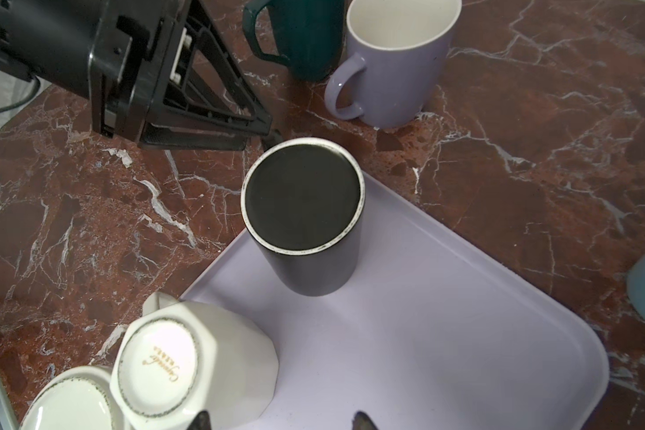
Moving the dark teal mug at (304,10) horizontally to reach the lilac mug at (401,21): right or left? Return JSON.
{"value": "right"}

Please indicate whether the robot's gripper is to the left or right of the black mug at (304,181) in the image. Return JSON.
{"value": "left"}

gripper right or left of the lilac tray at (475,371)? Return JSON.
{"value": "left"}

